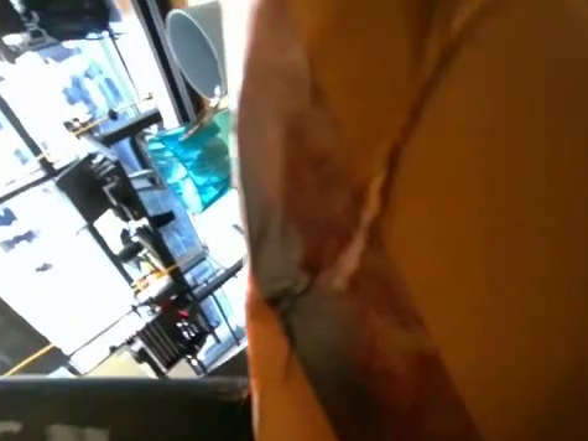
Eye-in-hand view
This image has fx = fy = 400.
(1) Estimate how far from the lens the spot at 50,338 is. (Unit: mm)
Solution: 3549 millimetres
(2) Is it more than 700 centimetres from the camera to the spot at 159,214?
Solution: no
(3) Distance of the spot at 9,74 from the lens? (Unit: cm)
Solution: 294.0 centimetres
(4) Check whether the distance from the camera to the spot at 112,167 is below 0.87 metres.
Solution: no
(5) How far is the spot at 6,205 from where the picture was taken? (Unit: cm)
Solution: 314.0 centimetres
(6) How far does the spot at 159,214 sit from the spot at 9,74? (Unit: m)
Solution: 1.381 metres
